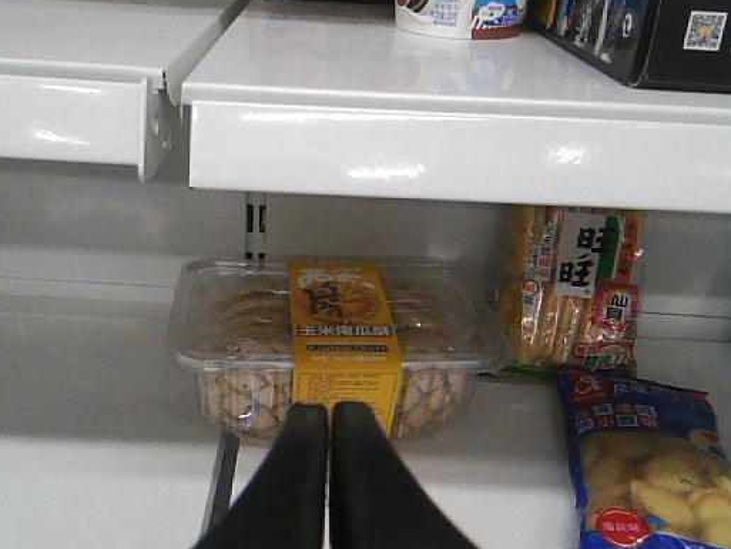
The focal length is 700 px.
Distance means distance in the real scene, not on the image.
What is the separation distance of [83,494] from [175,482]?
0.060m

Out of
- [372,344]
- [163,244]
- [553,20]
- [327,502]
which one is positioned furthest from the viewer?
[163,244]

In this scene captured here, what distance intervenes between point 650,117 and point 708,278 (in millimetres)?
513

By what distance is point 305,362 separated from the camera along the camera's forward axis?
1.502ft

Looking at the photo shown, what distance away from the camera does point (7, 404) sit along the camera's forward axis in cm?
53.2

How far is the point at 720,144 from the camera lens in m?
0.237

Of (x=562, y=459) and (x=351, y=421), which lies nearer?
(x=351, y=421)

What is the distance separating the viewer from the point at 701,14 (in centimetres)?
25.3

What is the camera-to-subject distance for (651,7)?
0.837 ft

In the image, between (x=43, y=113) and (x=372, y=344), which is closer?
(x=43, y=113)

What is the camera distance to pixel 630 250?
0.591 m

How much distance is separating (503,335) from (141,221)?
347mm

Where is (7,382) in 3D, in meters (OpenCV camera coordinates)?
(-0.287, 0.087, 0.555)

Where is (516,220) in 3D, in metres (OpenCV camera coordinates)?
(0.128, -0.046, 0.606)

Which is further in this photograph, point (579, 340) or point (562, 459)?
point (579, 340)

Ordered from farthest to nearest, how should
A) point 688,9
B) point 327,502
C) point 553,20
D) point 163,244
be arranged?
point 163,244 > point 553,20 > point 688,9 > point 327,502

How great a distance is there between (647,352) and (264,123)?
549mm

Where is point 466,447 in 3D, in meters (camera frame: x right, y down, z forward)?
(0.076, 0.130, 0.532)

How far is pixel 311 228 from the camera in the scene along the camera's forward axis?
0.652 meters

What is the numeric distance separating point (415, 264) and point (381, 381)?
0.529ft

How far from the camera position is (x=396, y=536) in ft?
0.252

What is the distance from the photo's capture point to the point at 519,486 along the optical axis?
499 mm

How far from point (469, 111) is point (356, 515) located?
0.572ft
